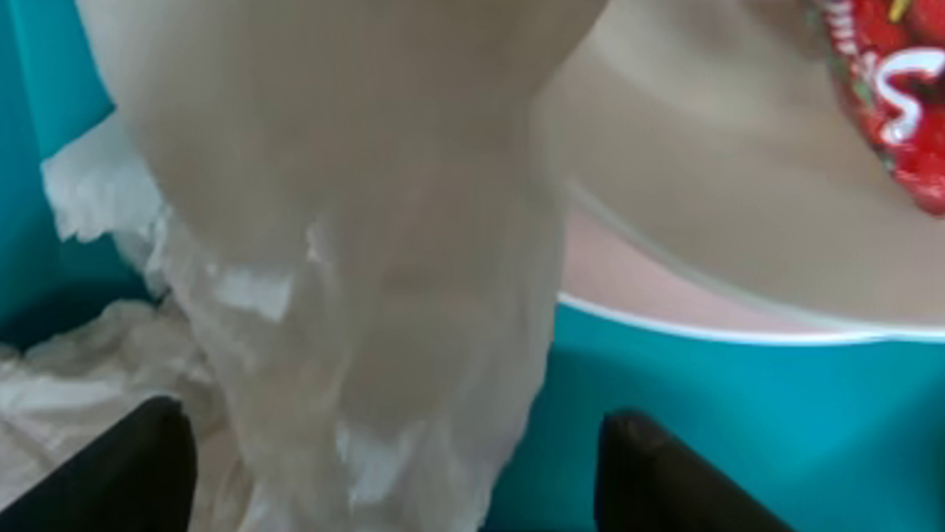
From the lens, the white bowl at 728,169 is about one hundred eighteen millimetres away.
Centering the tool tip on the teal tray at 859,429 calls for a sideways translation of eighty-nine millimetres to the right.
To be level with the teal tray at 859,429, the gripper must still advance forty-three millimetres.
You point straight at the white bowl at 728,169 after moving fifty millimetres to the right and eighteen millimetres up.
